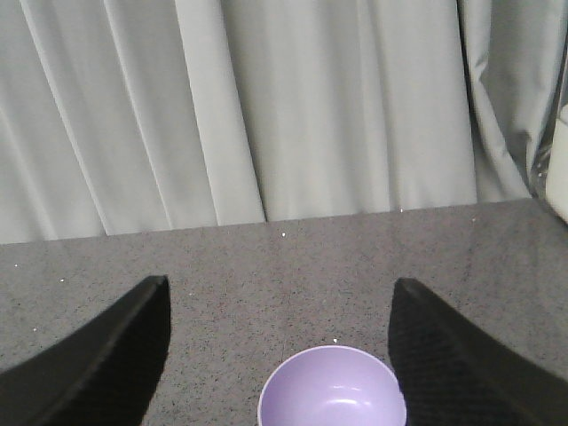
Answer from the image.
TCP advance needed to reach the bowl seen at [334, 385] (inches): 10.2
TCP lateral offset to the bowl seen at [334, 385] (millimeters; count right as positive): 55
